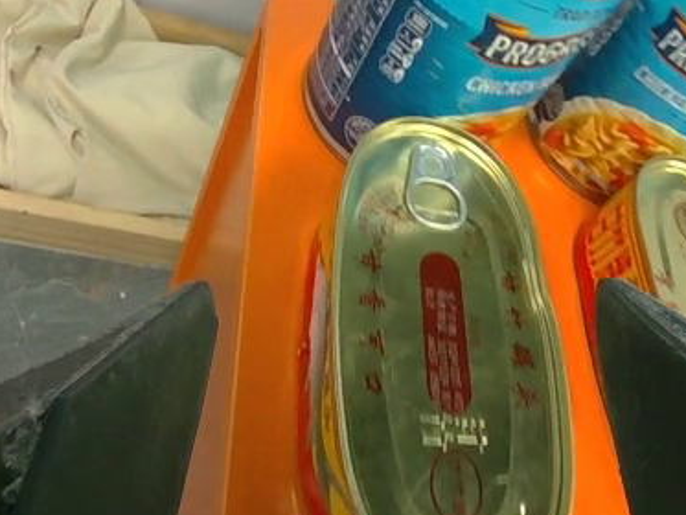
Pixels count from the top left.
By my estimate, the beige cloth @ column 87, row 96 is 57 centimetres from the camera.
As the crow flies, the beige cloth @ column 87, row 96 to the surface at column 276, row 295 is 41 centimetres.
In this image, the depth of the surface at column 57, row 210 is roughly 55 centimetres.
The range offset of the surface at column 35, row 282 beyond the surface at column 412, row 286 is 36 centimetres.
Relative to the camera, the surface at column 473, row 431 sits at a depth of 19 centimetres.
The estimated depth of the surface at column 276, row 295 from the camera is 24 centimetres.
The surface at column 346, row 355 has a depth from the camera of 19 centimetres.
Relative to the camera, the surface at column 387, row 263 sits at a depth of 21 centimetres.
